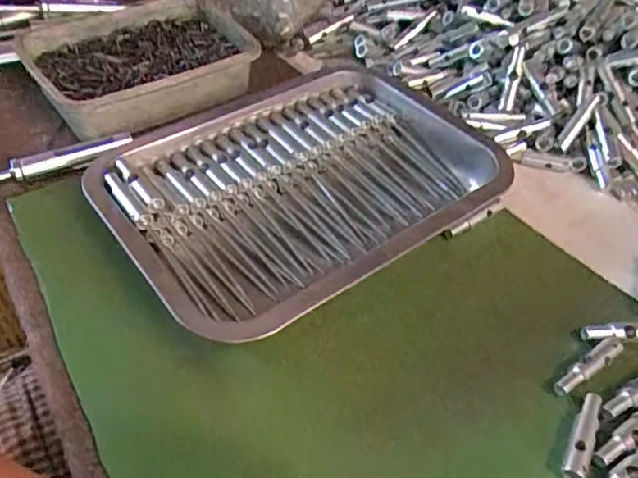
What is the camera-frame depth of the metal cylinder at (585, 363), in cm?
32.1
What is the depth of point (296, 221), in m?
0.37
